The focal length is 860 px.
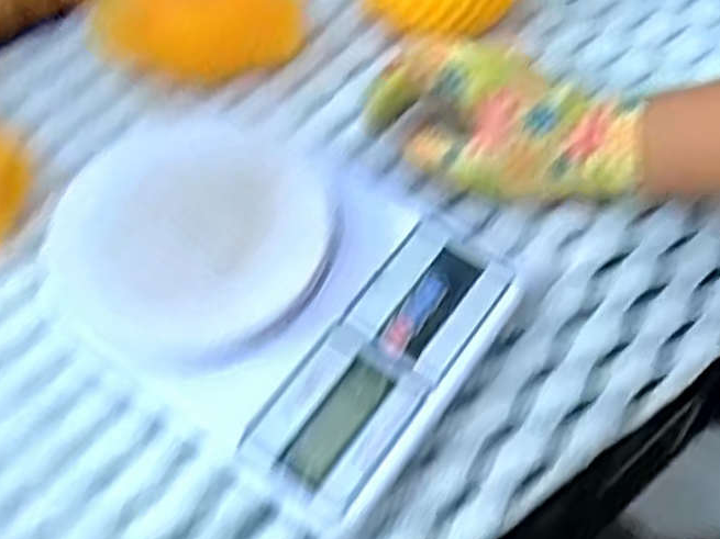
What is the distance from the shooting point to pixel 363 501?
368 mm

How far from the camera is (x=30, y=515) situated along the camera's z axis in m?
0.38

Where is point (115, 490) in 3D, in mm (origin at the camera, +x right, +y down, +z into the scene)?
(-108, 98, 384)

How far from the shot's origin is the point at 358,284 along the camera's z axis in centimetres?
41.5

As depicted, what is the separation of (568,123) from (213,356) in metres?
0.21

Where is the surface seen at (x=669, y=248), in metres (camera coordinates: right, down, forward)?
(0.162, -0.011, 0.443)

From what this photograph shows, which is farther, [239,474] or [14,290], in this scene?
[14,290]

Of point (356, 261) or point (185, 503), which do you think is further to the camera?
point (356, 261)

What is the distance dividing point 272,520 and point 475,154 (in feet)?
0.68

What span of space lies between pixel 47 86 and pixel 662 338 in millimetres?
424

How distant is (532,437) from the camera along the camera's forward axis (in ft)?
1.28

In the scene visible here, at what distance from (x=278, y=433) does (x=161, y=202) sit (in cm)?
13.9

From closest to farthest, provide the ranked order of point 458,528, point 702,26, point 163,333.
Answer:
point 458,528, point 163,333, point 702,26

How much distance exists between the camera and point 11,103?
0.57 metres

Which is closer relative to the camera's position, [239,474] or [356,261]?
[239,474]

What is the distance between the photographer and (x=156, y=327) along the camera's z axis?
41.1 cm

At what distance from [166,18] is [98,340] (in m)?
0.24

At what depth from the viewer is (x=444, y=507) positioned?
1.235 feet

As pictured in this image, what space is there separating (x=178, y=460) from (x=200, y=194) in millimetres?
136

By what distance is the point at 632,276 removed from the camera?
1.426 feet

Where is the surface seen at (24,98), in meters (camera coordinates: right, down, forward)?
(-0.221, -0.113, 0.577)

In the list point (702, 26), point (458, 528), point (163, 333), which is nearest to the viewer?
point (458, 528)

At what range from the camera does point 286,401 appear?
0.39 m
